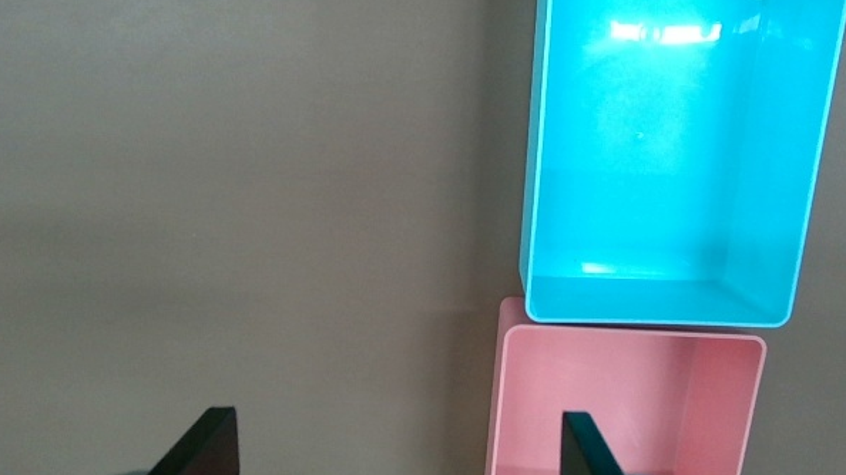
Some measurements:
The straight-line distance between the gripper tips and the blue bin at (539, 164) is 32.1 centimeters.
